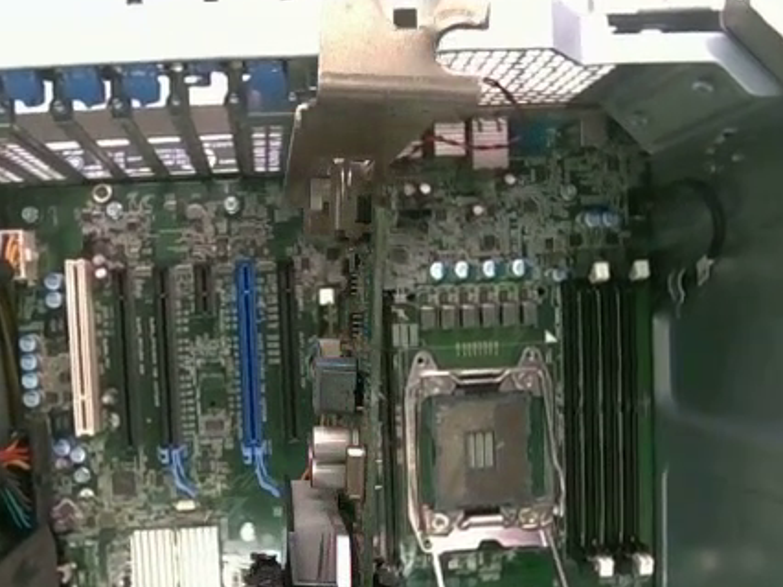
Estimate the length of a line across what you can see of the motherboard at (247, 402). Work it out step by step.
True size ≈ 31.7 cm
Edges: (24, 407), (649, 394)
Apparent size = √((649 − 24)² + (407 − 394)²) = 625 px
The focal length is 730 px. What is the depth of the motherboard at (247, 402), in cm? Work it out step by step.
Distance = focal length × true size ÷ apparent size = 730 × 31.7 ÷ 625 = 37.0 cm
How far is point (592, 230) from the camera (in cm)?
36.6
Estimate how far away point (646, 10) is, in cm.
22.8
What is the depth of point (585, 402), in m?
0.369
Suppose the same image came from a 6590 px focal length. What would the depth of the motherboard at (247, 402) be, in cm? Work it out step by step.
Distance = focal length × true size ÷ apparent size = 6590 × 31.7 ÷ 625 = 334.2 cm
